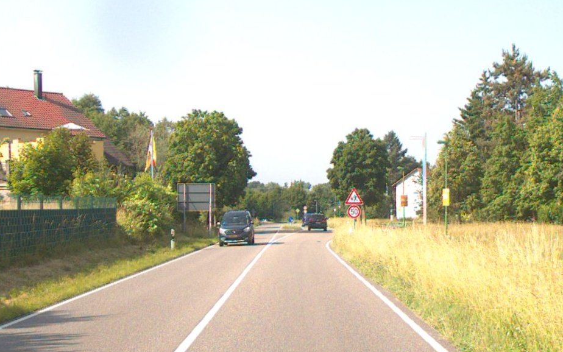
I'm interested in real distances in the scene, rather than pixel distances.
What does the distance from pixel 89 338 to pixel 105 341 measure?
1.68 ft

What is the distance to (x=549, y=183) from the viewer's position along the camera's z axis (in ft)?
195

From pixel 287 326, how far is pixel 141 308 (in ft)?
13.0

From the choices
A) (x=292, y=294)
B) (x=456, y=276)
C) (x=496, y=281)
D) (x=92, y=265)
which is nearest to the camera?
(x=496, y=281)

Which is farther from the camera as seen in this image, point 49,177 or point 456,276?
point 49,177

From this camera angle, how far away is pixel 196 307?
16626 millimetres

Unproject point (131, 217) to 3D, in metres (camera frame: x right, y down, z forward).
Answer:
(-6.92, 1.84, 45.49)

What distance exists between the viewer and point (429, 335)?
12.9 metres

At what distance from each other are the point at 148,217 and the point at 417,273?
28.4 m

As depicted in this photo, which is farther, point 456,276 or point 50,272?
point 50,272

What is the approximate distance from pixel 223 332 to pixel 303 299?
17.9 feet

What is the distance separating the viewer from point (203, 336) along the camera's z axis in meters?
12.6

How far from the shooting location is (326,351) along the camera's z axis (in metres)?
11.1

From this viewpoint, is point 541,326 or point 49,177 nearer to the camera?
point 541,326

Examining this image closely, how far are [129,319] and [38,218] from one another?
48.5 ft

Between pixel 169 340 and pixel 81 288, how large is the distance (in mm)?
9776

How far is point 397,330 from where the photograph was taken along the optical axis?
13.2 m

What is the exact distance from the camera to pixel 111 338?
12.7 m

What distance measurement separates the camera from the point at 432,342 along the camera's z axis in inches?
478

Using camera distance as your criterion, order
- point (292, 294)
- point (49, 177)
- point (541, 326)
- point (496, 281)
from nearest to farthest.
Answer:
point (541, 326)
point (496, 281)
point (292, 294)
point (49, 177)

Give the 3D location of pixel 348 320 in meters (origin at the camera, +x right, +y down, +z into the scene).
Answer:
(1.01, 2.07, 14.72)

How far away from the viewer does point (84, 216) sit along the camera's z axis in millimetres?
35677

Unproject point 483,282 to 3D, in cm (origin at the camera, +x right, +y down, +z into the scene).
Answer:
(274, 137, 1325)
